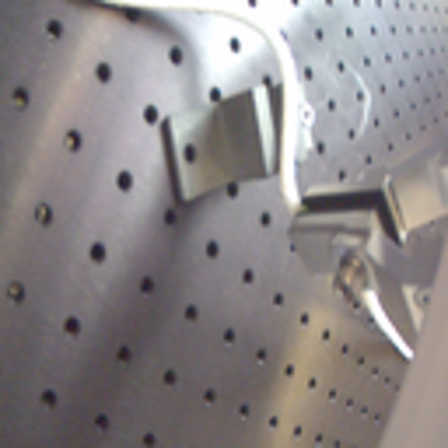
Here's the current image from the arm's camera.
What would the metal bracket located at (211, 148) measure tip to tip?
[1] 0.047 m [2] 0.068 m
1
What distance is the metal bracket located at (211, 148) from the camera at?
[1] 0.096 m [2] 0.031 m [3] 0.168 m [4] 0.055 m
3
